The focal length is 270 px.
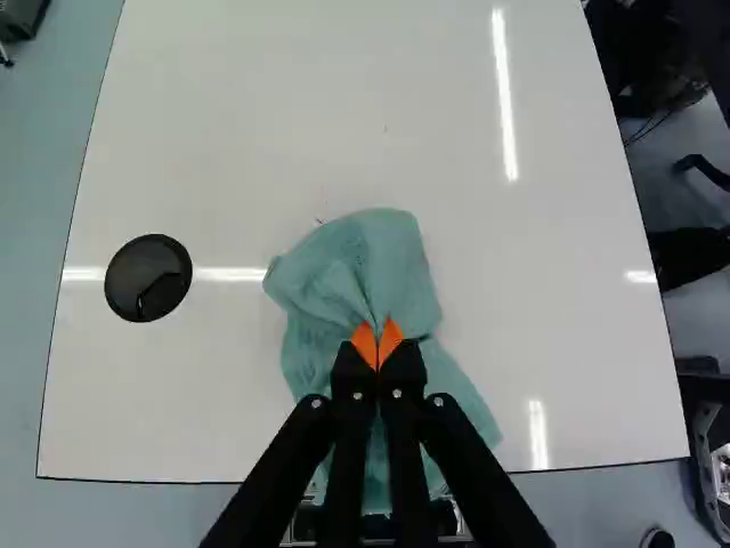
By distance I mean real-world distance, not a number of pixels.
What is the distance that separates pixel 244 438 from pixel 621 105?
1.760m

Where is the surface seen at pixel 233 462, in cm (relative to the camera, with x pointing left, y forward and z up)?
(12.5, 23.6, -15.6)

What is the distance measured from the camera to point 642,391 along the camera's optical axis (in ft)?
0.802

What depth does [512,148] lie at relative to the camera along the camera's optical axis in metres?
0.292

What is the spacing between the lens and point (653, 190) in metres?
1.110

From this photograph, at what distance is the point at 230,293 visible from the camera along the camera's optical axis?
266 millimetres

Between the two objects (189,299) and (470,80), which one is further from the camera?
(470,80)

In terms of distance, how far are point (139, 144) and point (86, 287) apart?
165 millimetres

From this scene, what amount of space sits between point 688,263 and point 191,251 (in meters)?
1.297

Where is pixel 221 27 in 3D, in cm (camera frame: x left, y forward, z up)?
(19.1, 32.7, 31.8)

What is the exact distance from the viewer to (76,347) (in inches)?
10.10

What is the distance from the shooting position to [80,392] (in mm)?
249

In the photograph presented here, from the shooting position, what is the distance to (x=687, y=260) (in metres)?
0.828

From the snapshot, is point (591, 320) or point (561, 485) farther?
point (561, 485)

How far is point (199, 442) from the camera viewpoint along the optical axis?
24.0 centimetres

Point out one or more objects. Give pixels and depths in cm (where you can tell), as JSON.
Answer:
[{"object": "black round cable cover", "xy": [147, 277]}, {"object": "towel", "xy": [366, 267], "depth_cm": 21.0}]

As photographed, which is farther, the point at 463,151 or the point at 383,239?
the point at 463,151

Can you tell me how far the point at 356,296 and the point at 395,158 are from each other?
17.4 centimetres
